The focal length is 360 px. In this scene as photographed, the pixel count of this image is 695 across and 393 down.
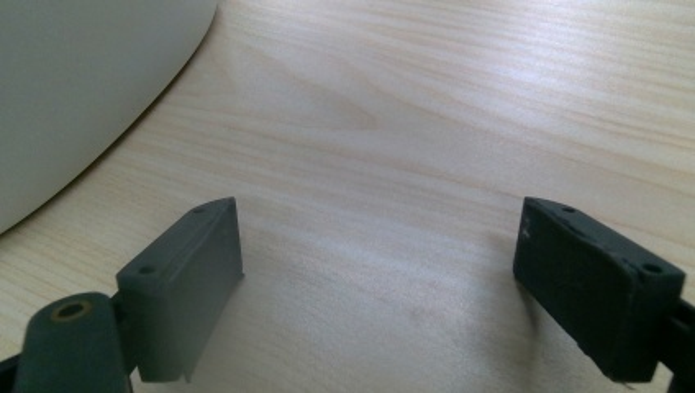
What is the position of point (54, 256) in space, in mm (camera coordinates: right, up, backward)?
(-92, -19, -112)

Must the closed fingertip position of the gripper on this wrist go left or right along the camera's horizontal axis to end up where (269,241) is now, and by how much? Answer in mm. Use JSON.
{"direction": "left", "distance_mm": 33}

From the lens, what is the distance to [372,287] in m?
0.11

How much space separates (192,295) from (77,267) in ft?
0.22

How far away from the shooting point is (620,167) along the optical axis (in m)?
0.12

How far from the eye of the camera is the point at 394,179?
0.401 feet

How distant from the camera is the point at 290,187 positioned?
0.12 metres

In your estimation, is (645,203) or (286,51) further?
(286,51)

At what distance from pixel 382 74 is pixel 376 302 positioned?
91 mm

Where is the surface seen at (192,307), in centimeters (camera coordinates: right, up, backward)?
(-3.0, -2.1, -6.8)

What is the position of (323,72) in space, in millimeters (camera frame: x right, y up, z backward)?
(-9, 50, -145)

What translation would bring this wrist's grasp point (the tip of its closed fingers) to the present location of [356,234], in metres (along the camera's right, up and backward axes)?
(-0.006, -0.006, -0.001)

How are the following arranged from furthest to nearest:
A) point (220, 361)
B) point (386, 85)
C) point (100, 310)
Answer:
point (386, 85), point (220, 361), point (100, 310)

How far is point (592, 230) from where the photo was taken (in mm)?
72

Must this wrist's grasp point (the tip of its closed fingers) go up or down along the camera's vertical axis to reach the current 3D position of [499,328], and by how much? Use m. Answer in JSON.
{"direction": "down", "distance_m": 0.031}

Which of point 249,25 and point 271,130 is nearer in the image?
point 271,130

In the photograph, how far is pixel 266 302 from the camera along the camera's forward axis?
0.10 m

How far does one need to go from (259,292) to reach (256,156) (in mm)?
48

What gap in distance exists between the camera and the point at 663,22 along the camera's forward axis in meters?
0.16

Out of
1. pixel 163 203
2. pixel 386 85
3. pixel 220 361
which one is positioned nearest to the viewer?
pixel 220 361

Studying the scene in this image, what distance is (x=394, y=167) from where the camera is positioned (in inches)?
4.90

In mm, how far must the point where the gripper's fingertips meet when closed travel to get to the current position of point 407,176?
21

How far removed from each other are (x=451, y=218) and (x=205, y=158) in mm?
87

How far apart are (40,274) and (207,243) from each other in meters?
0.08

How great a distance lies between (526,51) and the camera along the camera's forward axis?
0.15m

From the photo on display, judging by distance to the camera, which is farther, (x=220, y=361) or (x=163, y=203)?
(x=163, y=203)

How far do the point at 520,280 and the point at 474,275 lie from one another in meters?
0.01
